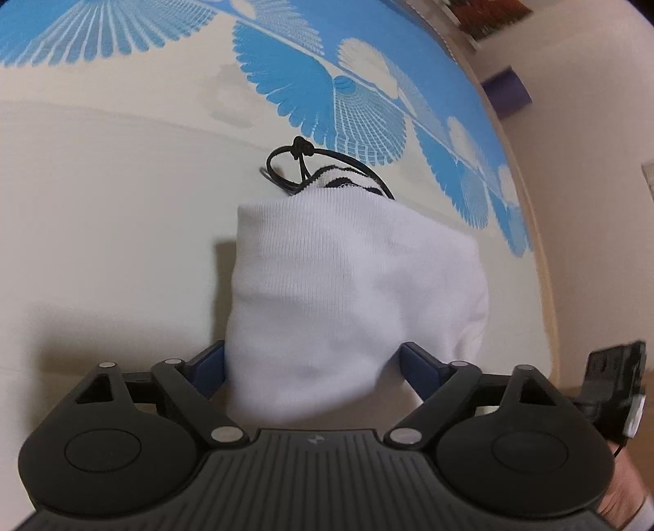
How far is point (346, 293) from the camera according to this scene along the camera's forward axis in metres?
0.12

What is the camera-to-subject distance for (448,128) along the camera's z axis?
552 mm

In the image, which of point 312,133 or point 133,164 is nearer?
point 133,164

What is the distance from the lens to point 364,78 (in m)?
0.37

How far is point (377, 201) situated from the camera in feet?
0.45

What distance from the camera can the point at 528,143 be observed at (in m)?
1.09

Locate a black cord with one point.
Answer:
[302,146]

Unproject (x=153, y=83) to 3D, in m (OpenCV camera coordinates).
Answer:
(-0.122, -0.138, 0.165)

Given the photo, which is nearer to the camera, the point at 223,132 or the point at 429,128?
the point at 223,132

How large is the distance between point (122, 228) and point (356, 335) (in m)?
0.13

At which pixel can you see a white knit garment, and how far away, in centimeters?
[352, 286], 12.5 centimeters

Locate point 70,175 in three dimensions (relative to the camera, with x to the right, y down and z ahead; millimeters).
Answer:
(-139, -54, 119)

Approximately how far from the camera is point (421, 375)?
0.12 meters

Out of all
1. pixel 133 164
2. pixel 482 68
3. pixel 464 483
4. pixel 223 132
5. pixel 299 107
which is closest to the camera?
pixel 464 483

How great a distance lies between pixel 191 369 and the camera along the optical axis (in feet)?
0.33

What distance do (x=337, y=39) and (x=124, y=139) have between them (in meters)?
0.38

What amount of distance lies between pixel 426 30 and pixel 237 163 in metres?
1.30

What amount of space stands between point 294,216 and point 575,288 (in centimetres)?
131.3

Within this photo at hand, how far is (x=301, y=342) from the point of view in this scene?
12.2 cm
